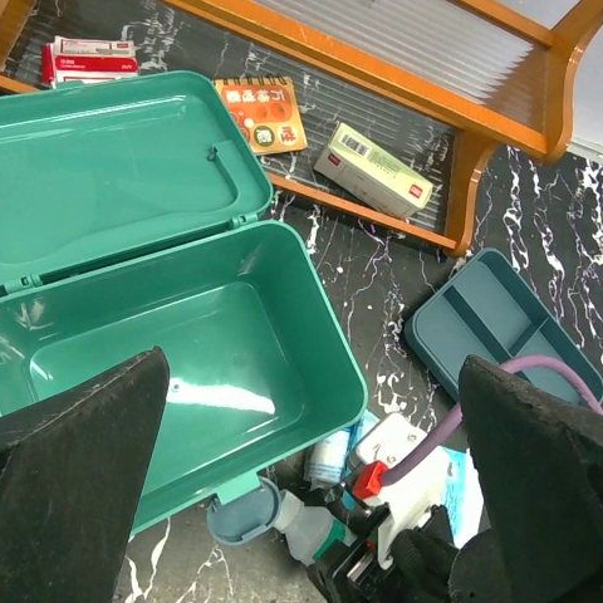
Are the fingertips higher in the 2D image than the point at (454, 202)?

no

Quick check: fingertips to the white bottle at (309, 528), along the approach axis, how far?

3.4 cm

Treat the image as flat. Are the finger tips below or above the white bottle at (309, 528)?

above

